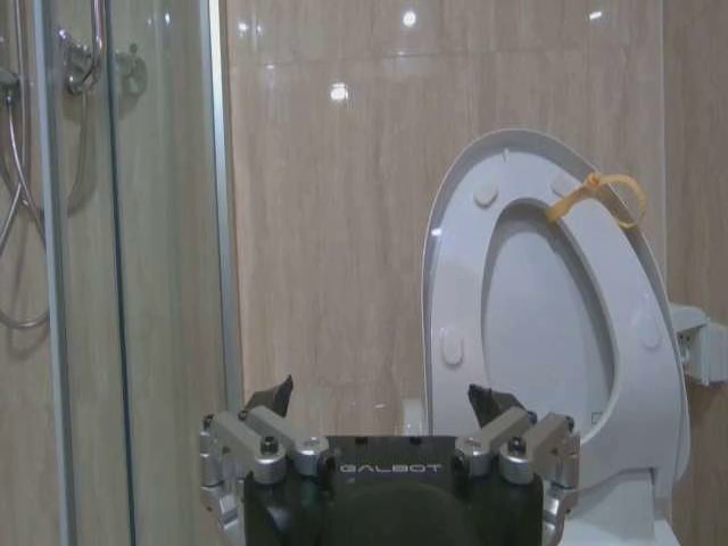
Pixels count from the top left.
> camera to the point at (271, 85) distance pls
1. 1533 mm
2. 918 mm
2
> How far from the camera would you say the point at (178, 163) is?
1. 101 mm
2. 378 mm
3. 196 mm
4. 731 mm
4
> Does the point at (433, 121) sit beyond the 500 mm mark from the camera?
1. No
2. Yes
2
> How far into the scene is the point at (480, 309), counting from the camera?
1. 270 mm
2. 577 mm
2
